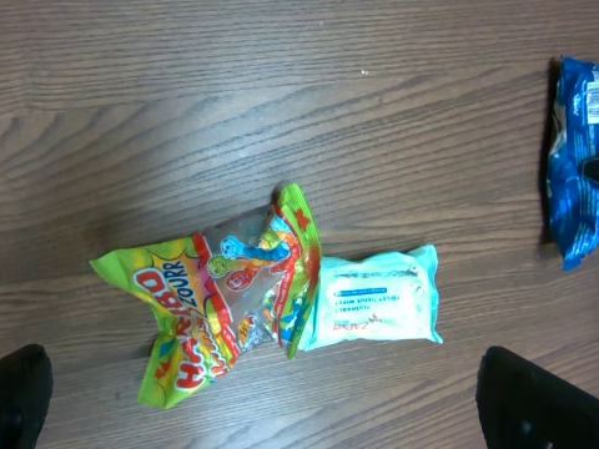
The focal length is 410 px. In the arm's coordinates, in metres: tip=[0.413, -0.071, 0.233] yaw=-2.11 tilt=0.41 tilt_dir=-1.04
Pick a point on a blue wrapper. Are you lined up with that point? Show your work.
Blue wrapper: at (590, 116)
Where the gripper would land: (201, 243)
Gap right in the picture ≈ 0.339 m
Gap up in the picture ≈ 0.104 m
Picture right, in the arm's axes = (cos(yaw), sin(yaw)) = (cos(-2.11), sin(-2.11)) = (-0.513, -0.858)
Picture up, in the arm's axes = (-sin(yaw), cos(yaw)) = (0.858, -0.513)
Move = gap right × picture right + gap up × picture up = 0.339 × (-0.513, -0.858) + 0.104 × (0.858, -0.513) = (-0.085, -0.344) m
Target = tip + move = (0.413, -0.071) + (-0.085, -0.344) = (0.328, -0.415) m
Length of the move = √((-0.085)² + (-0.344)²) = 0.354 m
Lined up (within 0.02 m)? 0.354 ≥ 0.02, so no
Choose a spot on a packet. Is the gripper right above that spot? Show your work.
Packet: at (377, 299)
Where the gripper would land: (201, 243)
Gap right in the picture ≈ 0.144 m
Gap up in the picture ≈ -0.051 m
Picture right, in the arm's axes = (cos(yaw), sin(yaw)) = (cos(-2.11), sin(-2.11)) = (-0.513, -0.858)
Picture up, in the arm's axes = (-sin(yaw), cos(yaw)) = (0.858, -0.513)
Move = gap right × picture right + gap up × picture up = 0.144 × (-0.513, -0.858) + (-0.051) × (0.858, -0.513) = (-0.118, -0.097) m
Target = tip + move = (0.413, -0.071) + (-0.118, -0.097) = (0.295, -0.168) m
Length of the move = √((-0.118)² + (-0.097)²) = 0.153 m
Lined up (within 0.02 m)? 0.153 ≥ 0.02, so no
